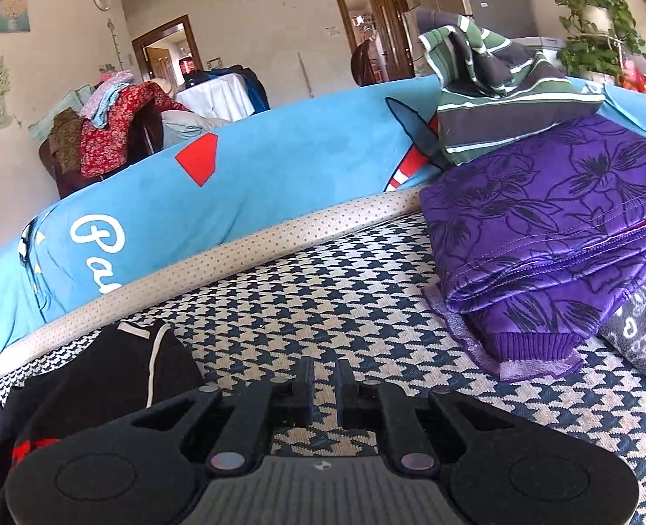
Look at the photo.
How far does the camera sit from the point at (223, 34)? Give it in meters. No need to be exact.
That's 3.06 meters.
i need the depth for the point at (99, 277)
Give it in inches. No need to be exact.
Maybe 15 inches.
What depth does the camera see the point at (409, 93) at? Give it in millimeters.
It's about 415 millimeters away.
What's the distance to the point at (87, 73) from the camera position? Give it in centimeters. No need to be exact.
Maybe 150 centimeters.
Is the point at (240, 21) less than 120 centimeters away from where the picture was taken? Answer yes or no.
no
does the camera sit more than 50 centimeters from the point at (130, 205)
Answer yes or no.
no
